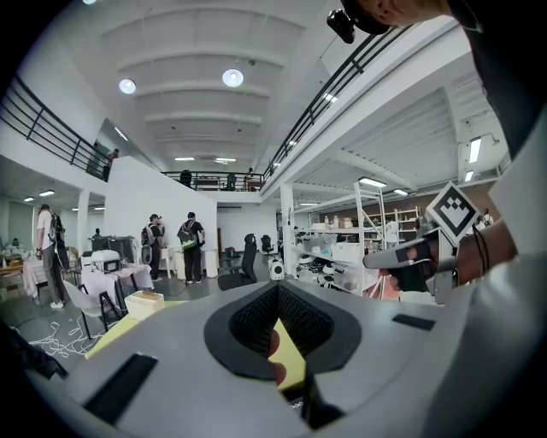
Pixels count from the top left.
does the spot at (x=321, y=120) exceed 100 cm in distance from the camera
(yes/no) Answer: yes
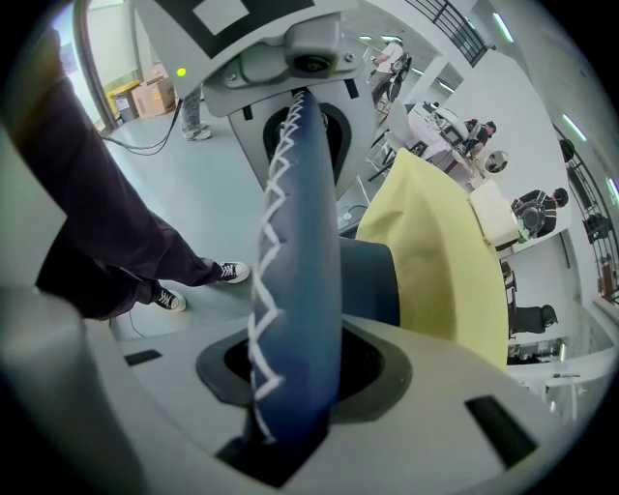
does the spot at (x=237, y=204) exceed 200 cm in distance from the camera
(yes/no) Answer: no
